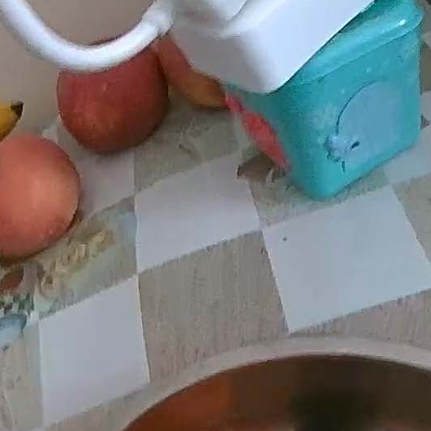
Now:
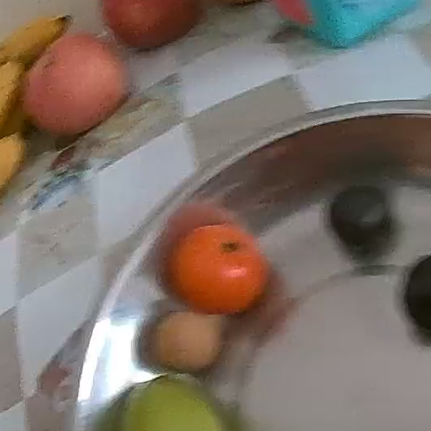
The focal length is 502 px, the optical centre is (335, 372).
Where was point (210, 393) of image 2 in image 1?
out of view
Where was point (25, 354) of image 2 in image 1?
out of view
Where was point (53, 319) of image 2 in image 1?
out of view
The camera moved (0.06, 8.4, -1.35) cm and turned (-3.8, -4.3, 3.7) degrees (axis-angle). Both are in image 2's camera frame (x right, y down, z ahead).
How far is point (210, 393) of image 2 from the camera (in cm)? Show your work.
Match in image 1: out of view, so can't triangulate
Depth by eye ≈ 20.0 cm
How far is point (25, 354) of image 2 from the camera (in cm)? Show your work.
Match in image 1: out of view, so can't triangulate
Depth by eye ≈ 23.8 cm
